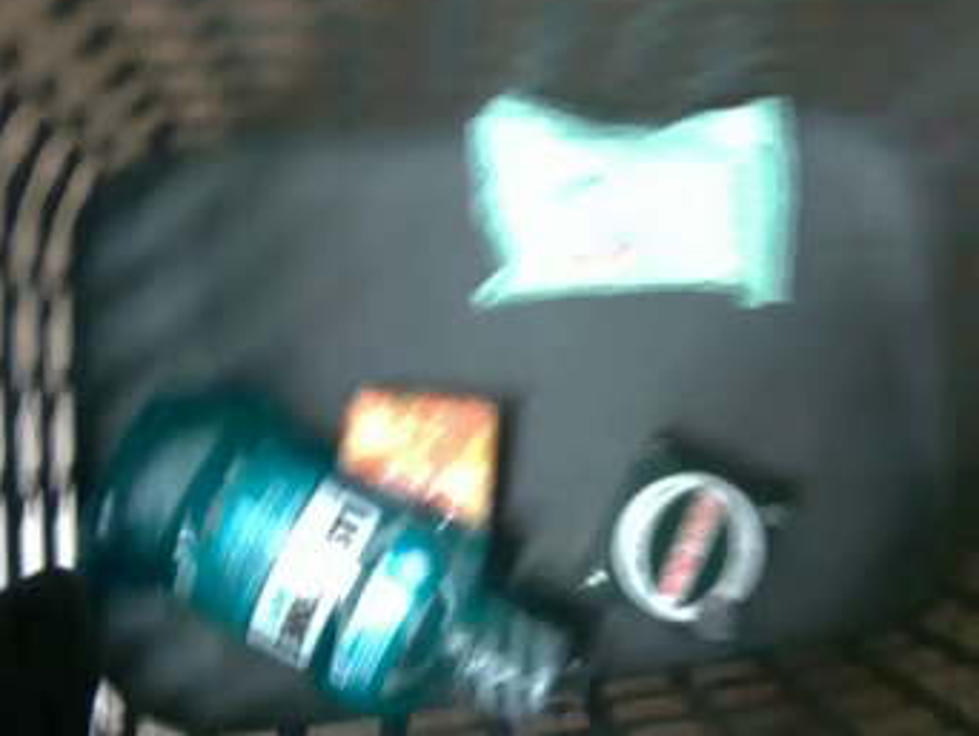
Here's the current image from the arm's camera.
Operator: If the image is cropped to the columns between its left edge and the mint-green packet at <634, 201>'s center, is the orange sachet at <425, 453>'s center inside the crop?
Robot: yes
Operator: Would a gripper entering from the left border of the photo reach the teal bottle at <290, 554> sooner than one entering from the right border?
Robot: yes
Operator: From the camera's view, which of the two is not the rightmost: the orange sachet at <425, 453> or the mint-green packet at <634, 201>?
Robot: the orange sachet
